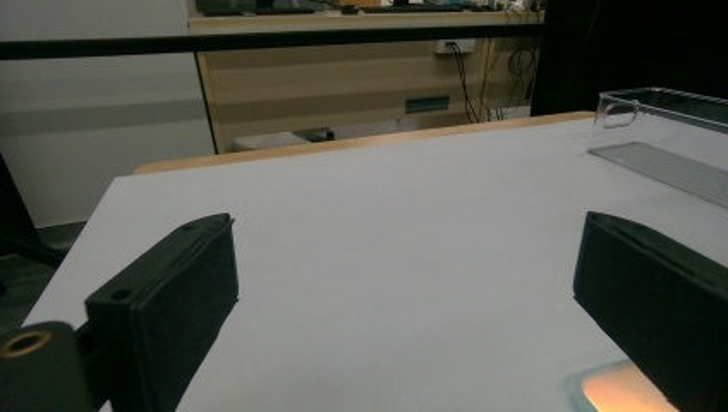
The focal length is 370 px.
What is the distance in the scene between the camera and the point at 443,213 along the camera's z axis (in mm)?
346

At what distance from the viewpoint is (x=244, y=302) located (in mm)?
245

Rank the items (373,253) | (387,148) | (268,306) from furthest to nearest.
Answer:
1. (387,148)
2. (373,253)
3. (268,306)

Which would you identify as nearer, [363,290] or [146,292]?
[146,292]

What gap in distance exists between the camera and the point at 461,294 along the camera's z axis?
0.250 metres

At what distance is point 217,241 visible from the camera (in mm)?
84

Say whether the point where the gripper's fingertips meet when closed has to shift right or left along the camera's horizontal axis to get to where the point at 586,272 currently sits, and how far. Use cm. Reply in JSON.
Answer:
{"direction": "right", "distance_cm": 4.5}

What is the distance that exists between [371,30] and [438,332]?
109.4cm

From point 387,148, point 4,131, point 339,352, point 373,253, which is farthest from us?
point 4,131

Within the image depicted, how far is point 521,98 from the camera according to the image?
69.22 inches

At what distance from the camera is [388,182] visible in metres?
0.404

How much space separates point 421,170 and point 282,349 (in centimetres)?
27.4

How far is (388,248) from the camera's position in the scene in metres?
0.298

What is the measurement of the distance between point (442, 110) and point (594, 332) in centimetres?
155.0

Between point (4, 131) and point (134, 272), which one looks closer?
point (134, 272)

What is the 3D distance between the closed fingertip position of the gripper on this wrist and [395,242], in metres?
0.192

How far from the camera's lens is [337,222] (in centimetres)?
33.4

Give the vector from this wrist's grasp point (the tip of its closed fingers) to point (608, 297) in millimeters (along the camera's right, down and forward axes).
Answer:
(46, 14, -29)

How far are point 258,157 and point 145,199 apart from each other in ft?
0.590

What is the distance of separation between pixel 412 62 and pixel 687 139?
4.121 feet

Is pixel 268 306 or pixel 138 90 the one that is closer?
pixel 268 306

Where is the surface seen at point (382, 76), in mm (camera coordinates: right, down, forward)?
(69, -526, 1510)

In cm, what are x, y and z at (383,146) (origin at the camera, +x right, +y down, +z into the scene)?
(2.5, -8.0, 50.2)

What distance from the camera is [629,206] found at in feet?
1.153

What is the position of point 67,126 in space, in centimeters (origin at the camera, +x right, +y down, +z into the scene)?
(-98.9, -26.6, 123.0)

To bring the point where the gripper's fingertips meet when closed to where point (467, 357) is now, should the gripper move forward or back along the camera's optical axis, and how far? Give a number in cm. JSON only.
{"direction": "forward", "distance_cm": 9.2}

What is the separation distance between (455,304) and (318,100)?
1.355 meters
